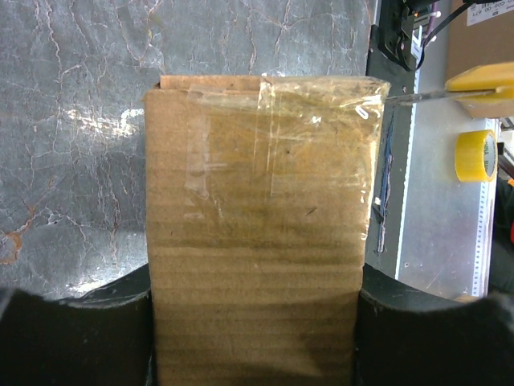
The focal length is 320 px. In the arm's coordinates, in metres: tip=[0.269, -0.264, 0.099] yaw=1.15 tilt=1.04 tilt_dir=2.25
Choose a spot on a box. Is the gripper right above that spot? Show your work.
Box: at (261, 162)
Going straight down, the gripper lands at: (176, 219)
Gap right in the image ≈ -0.049 m (as if seen from straight overhead; perspective puts the point's pixel right of the landing spot)
Gap up in the image ≈ 0.026 m
Image right, in the arm's axes = (cos(yaw), sin(yaw)) = (cos(1.15), sin(1.15)) = (0.408, 0.913)
Image up, in the arm's axes = (-sin(yaw), cos(yaw)) = (-0.913, 0.408)
Move = gap right × image right + gap up × image up = -0.049 × (0.408, 0.913) + 0.026 × (-0.913, 0.408) = (-0.044, -0.034) m
Goal = tip + move = (0.269, -0.264) + (-0.044, -0.034) = (0.225, -0.298) m
Length of the move = √((-0.044)² + (-0.034)²) = 0.056 m
Lined up (within 0.02 m)? 0.056 ≥ 0.02, so no
